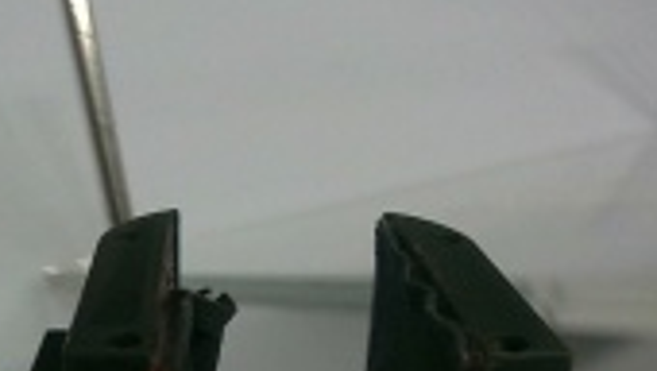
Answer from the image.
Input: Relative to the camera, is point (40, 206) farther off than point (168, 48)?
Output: no
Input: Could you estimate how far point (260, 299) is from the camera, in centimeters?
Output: It's roughly 21.0 cm from the lens.
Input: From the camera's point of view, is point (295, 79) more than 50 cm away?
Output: no
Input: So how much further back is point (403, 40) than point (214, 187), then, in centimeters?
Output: Point (403, 40) is farther by 12.3 cm.
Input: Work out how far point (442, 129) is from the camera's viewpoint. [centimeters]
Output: 31.9 cm or so.
